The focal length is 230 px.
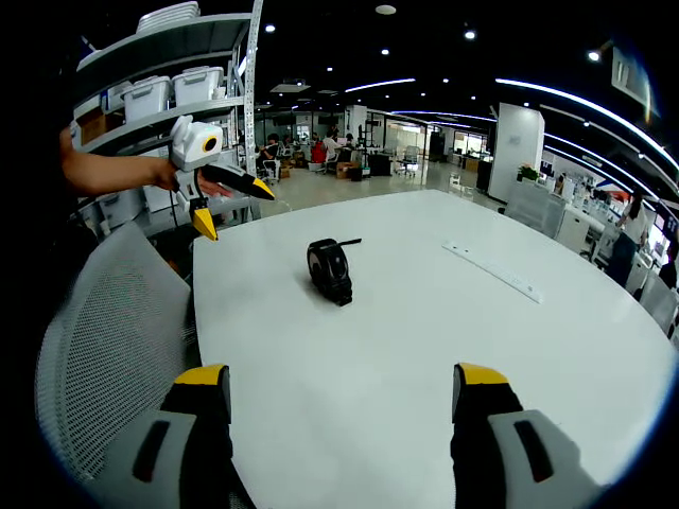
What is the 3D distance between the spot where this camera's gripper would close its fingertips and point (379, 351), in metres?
0.17

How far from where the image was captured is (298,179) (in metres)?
4.67

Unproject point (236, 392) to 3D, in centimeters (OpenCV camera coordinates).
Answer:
(-12.8, 15.6, 21.4)

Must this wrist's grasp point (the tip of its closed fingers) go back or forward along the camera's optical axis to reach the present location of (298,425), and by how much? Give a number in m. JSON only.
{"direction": "forward", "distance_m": 0.063}

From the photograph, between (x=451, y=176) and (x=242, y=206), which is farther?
(x=451, y=176)

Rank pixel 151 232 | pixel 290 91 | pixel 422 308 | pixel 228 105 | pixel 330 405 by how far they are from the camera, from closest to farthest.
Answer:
pixel 330 405
pixel 422 308
pixel 228 105
pixel 151 232
pixel 290 91

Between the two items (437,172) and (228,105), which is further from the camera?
(437,172)

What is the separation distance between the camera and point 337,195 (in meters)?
3.61

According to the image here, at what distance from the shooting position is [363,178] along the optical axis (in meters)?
4.76

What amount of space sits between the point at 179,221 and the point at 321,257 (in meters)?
0.99

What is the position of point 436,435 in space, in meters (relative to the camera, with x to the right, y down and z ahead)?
(0.100, 0.186, 0.173)

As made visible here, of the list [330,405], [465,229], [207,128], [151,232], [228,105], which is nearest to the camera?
[330,405]

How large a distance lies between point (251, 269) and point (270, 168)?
448.4 cm

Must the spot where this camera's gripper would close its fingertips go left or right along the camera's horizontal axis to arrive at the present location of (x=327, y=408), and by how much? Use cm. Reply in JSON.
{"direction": "left", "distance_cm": 2.2}

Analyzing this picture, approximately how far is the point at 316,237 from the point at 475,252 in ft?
1.38

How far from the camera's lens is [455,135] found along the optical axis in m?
5.09

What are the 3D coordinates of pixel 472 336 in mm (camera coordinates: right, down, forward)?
(199, 114, 292)

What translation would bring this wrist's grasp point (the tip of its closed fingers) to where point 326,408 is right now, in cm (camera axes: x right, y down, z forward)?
(-2.3, 9.9, 8.4)

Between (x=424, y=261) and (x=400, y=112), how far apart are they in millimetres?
6706

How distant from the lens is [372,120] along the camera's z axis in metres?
5.37

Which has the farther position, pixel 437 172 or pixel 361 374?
pixel 437 172

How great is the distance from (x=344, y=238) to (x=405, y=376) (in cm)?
38.6

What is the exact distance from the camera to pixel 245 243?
53.8cm

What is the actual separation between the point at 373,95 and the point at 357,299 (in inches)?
272.76

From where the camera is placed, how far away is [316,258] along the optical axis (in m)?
0.36

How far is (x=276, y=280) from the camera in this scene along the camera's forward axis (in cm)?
40.9

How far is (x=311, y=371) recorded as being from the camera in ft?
0.82
